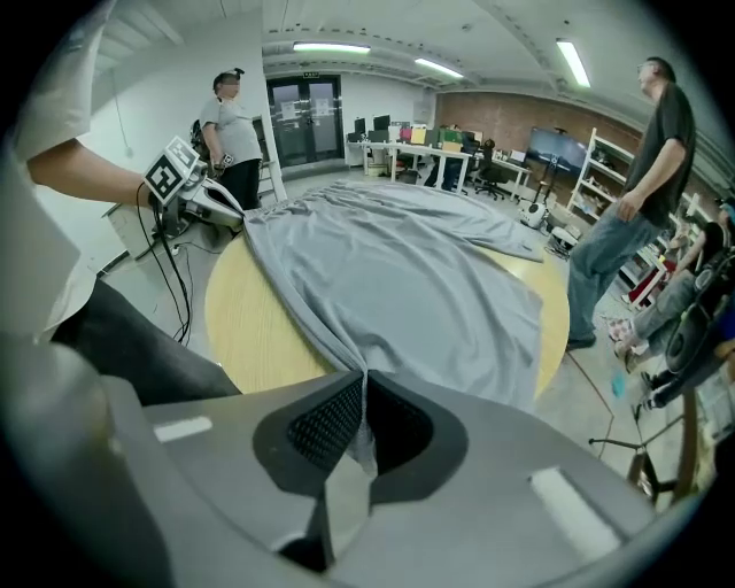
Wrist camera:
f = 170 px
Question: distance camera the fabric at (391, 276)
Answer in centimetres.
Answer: 19.1 centimetres

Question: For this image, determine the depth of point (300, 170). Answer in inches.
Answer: 159.9 inches

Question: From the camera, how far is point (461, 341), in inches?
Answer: 5.2 inches

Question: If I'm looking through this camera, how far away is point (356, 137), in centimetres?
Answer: 342.6 centimetres

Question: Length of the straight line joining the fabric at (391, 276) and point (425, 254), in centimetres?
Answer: 6.3 centimetres

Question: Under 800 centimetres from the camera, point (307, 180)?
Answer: yes

